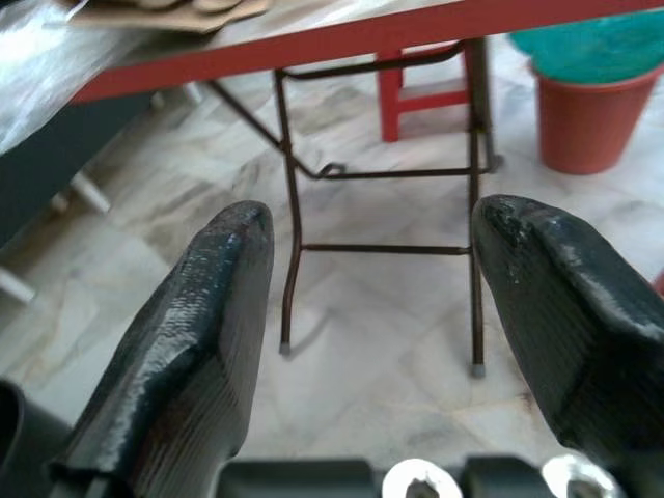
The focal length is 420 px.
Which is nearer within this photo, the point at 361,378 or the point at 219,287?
the point at 219,287

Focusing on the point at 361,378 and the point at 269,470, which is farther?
the point at 361,378

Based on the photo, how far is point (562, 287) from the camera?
6.3cm

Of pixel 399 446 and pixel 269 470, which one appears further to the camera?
pixel 399 446

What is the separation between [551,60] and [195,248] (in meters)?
1.047

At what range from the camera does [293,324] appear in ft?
3.515

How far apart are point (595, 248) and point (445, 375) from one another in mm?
879

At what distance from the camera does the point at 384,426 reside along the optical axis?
83.9 centimetres

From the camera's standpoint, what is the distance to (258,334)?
3.00 inches

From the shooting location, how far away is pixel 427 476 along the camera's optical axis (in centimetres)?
6.4

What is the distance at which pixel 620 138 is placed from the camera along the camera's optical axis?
0.949 meters

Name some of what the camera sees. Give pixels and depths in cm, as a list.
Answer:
- orange bucket [591,113]: 90.9 cm

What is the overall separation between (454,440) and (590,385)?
0.832 m

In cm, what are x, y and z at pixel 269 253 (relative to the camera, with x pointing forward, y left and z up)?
(9.1, 1.3, -0.2)

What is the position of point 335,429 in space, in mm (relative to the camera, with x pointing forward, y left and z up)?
(858, -8, -372)

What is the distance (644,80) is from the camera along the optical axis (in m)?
0.830

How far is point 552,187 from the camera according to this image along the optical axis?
42.73 inches
